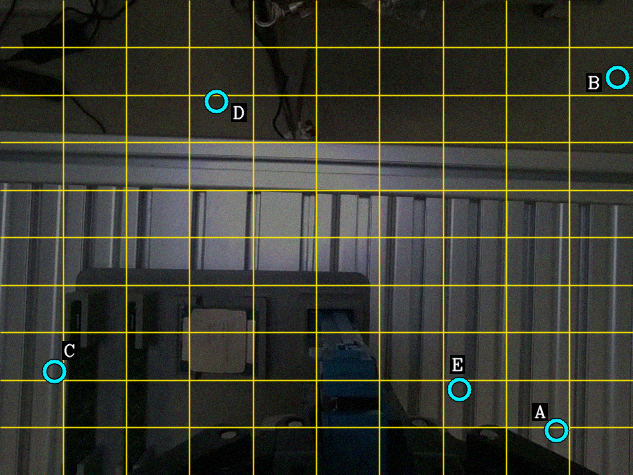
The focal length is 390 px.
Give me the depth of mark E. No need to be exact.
28 cm
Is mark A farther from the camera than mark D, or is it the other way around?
mark D
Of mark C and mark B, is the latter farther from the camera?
yes
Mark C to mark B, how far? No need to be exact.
152 cm
